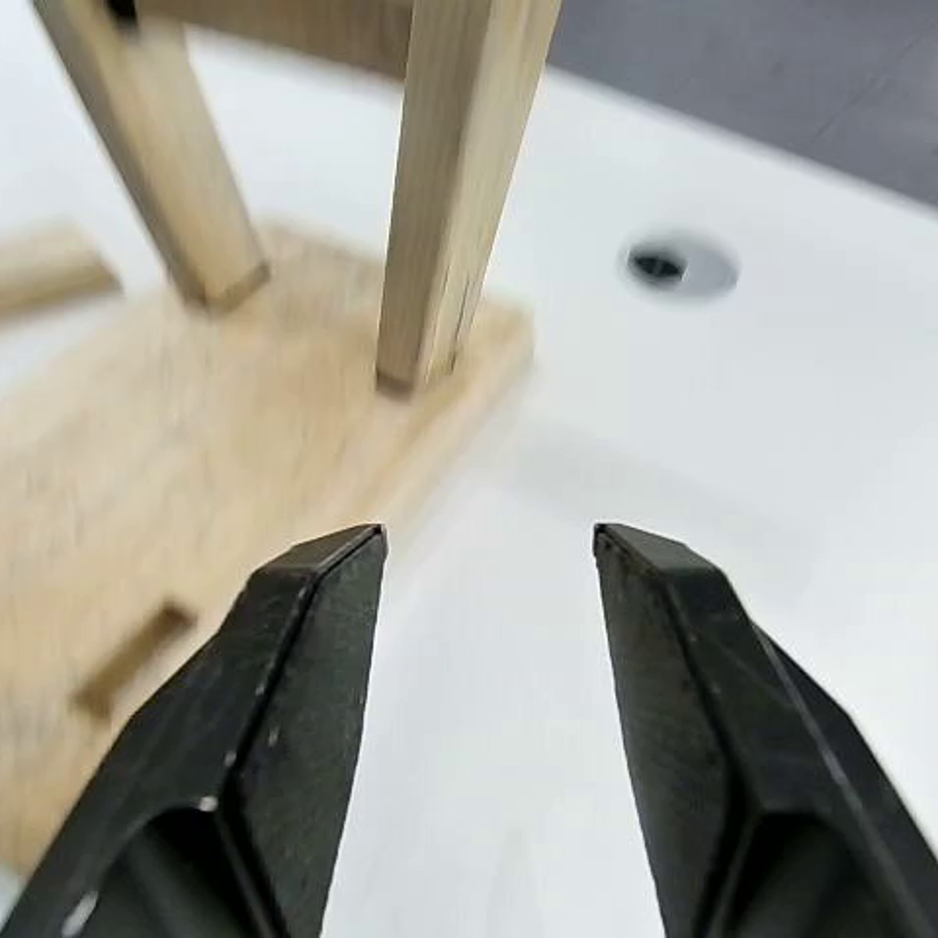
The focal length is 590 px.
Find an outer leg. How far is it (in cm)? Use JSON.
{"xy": [131, 73], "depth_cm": 16.5}
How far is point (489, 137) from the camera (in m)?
0.140
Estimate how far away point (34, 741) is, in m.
0.140
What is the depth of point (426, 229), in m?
0.154
